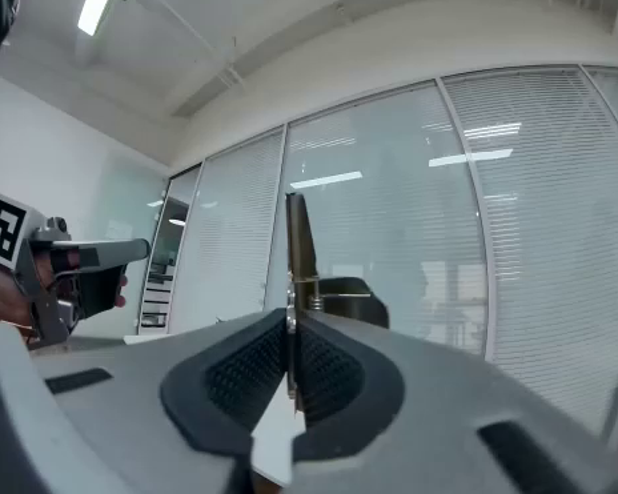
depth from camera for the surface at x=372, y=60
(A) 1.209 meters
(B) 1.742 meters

A

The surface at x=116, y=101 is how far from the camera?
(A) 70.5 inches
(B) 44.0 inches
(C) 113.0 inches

A

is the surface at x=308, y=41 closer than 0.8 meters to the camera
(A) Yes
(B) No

B

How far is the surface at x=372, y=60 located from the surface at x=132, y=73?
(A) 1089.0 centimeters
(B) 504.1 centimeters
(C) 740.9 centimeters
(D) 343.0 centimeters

D

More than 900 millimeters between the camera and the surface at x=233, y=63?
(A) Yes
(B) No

A

